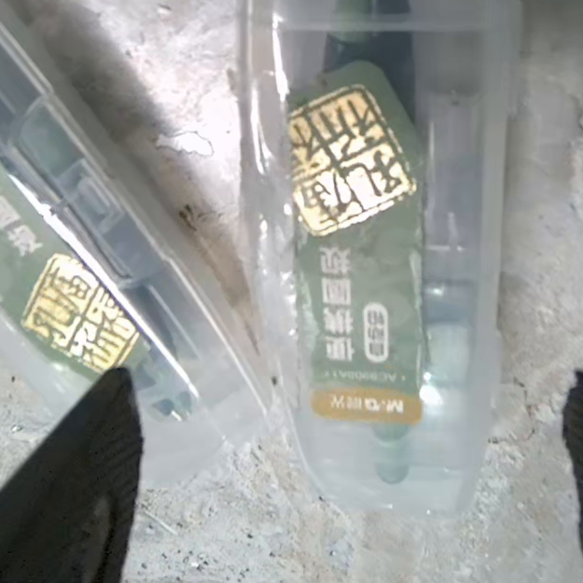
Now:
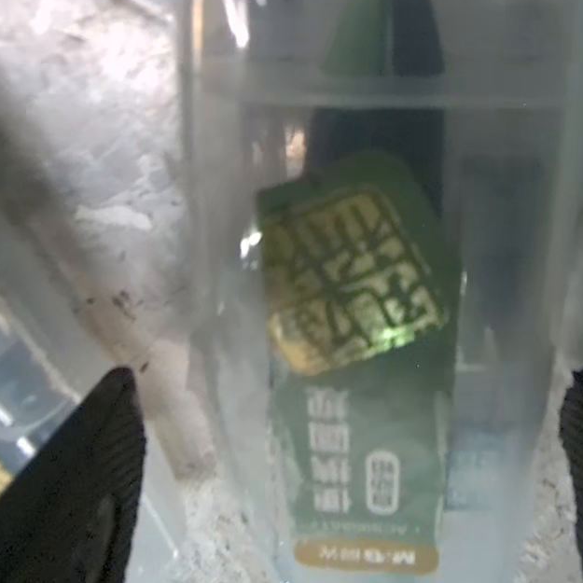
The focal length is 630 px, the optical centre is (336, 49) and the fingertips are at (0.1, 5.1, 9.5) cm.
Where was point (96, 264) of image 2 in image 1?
[170, 183]
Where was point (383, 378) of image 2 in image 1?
[373, 237]
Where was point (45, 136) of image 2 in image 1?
[140, 80]
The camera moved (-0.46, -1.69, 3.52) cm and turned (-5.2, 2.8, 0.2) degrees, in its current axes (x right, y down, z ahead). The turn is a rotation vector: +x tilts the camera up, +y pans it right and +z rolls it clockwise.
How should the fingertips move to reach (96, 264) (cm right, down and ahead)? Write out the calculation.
Match in image 1: (170, 183)
Lens distortion: small
Without the rotation = (170, 183) rotated by (5.2, -2.8, -0.2) degrees = (140, 126)
Shift in y = 126 − 264 = -138 px
Pixels from centre = 126 − 49 = 77 px
Depth = (focal length × move down − pixels from centre × move ahead) ÷ shift = (630 × (-1.69) − 77 × 3.52) ÷ (-138) = (-1064.7 − 271.04) ÷ (-138) = -1335.74 ÷ (-138) = 9.7 cm
Right of the camera ≈ -3.7 cm
Down from the camera ≈ 3.1 cm
From the fingertips = (right, down, depth) − fingertips = (-3.7, 3.1, 9.7) − (0.1, 5.1, 9.5) = (-3.8, -2.0, 0.2) cm
Between the fingers? maybe
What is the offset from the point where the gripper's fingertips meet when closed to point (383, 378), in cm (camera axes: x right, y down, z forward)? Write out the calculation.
Match in image 1: (373, 237)
Lens distortion: small
Without the rotation = (373, 237) rotated by (5.2, -2.8, -0.2) degrees = (342, 176)
Shift in y = 176 − 378 = -202 px
Pixels from centre = 176 − 49 = 127 px
Depth = (focal length × move down − pixels from centre × move ahead) ÷ shift = (630 × (-1.69) − 127 × 3.52) ÷ (-202) = (-1064.7 − 447.04) ÷ (-202) = -1511.74 ÷ (-202) = 7.5 cm
Right of the camera ≈ 0.6 cm
Down from the camera ≈ 3.7 cm
From the fingertips = (right, down, depth) − fingertips = (0.6, 3.7, 7.5) − (0.1, 5.1, 9.5) = (0.5, -1.4, -2.0) cm
Between the fingers? no
